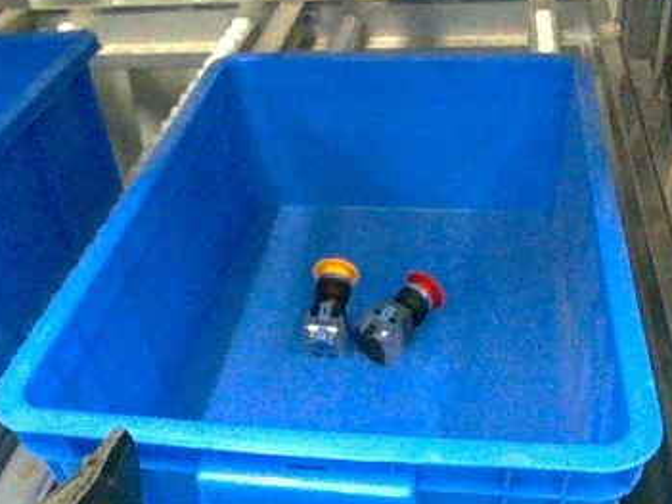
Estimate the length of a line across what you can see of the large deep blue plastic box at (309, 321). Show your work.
Actual size ≈ 31.5 cm
Edge pixels: (48, 311), (643, 334)
Apparent size = √((643 − 48)² + (334 − 311)²) = 595 px
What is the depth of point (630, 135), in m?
0.846
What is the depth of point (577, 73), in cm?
63.6
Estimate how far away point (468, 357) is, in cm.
60.7
